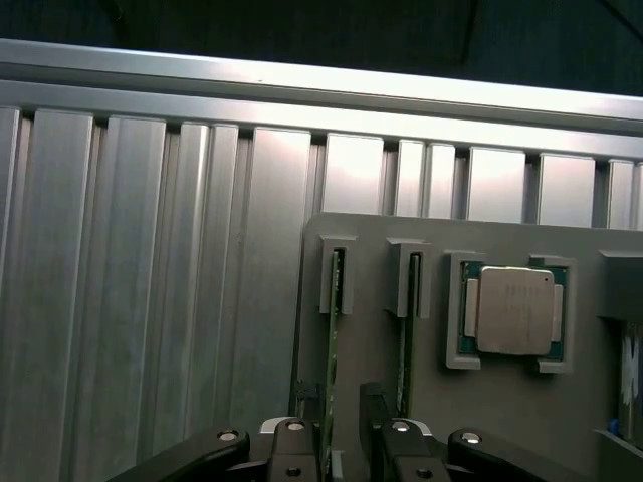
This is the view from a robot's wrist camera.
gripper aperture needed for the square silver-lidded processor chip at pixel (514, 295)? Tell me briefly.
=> Just about 1.5 inches.
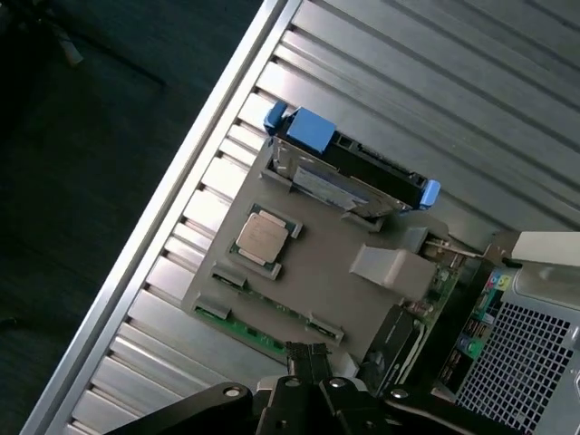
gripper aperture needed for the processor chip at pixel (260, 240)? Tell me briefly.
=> Just about 1.7 inches.
